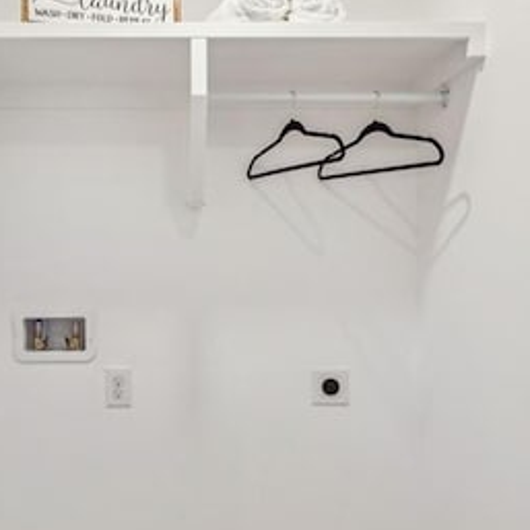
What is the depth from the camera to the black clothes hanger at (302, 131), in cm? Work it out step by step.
Opposite edges: (252, 156), (343, 156)
Real size across the view ≈ 26.4 cm
Size in pixels = 343 - 252 = 91 px
Focal length ≈ 620 px
Depth = focal length × real size / size in pixels = 620 × 26.4 / 91 = 179.9 cm
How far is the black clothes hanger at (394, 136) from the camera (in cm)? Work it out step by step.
Opposite edges: (316, 169), (446, 153)
Real size across the view ≈ 36.3 cm
Size in pixels = √((446 - 316)² + (169 - 153)²) = 131 px
Depth = focal length × real size / size in pixels = 620 × 36.3 / 131 = 171.8 cm
